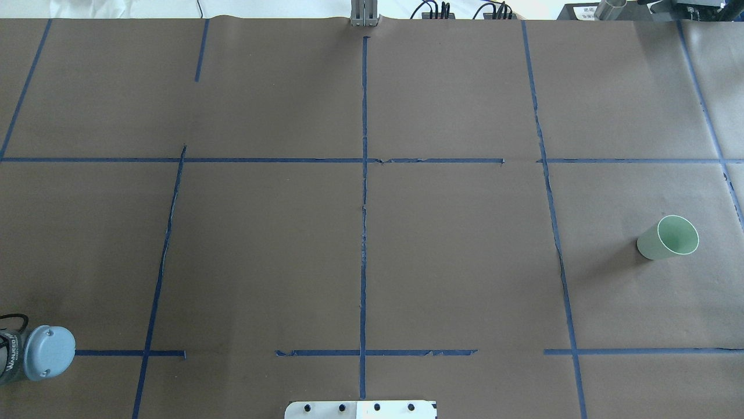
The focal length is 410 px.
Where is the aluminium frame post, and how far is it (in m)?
(363, 13), 0.991 m
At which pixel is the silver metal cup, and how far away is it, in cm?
(607, 10), 107.7 cm
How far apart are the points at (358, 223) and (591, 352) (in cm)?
50.7
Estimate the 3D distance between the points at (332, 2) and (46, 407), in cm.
116.7
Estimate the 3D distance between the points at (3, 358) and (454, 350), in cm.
68.4
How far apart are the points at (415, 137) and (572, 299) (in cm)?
46.7
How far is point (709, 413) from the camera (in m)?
0.728
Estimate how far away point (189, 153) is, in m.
0.899
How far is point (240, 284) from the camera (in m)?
0.798
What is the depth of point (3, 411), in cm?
71.2
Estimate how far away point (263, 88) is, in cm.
96.9
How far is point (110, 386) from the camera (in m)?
0.732
